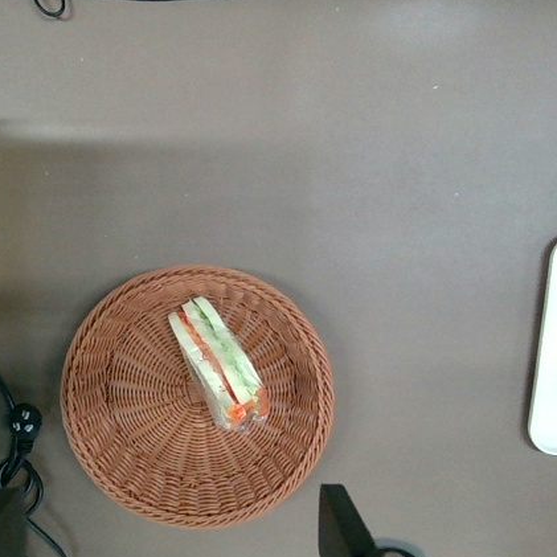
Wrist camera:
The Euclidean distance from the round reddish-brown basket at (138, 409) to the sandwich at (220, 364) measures fifteen centimetres.
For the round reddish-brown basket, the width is thirty centimetres.
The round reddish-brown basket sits sixty centimetres from the camera.
